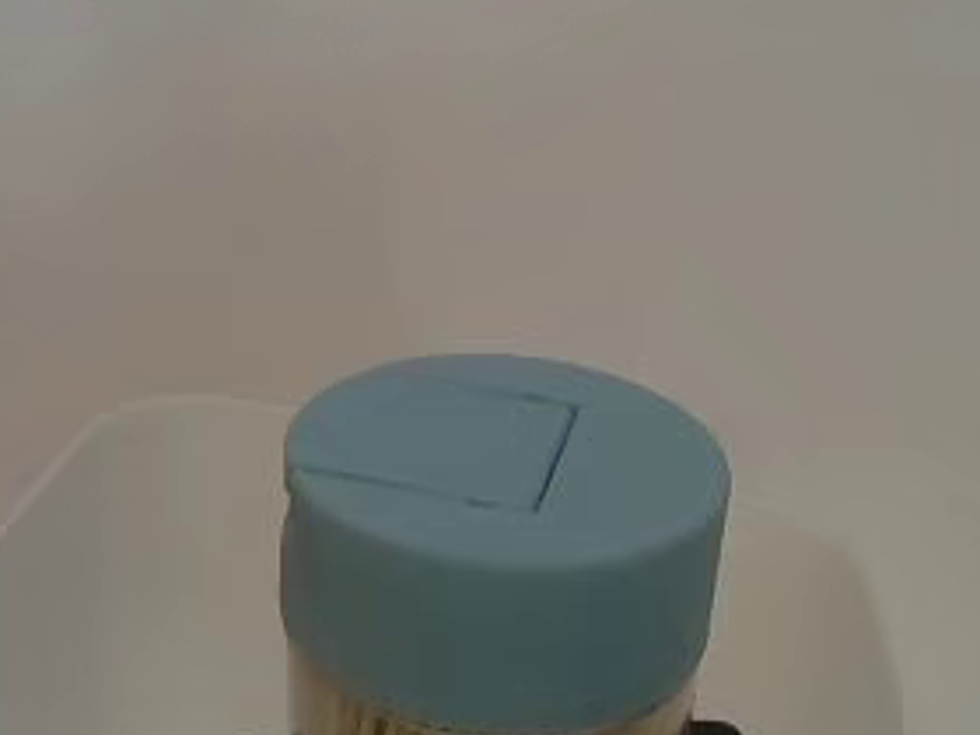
Looking at the picture, what's the actual width of the pale blue lid?
A. 4.2 cm B. 8.5 cm C. 12.0 cm D. 6.0 cm
=> A
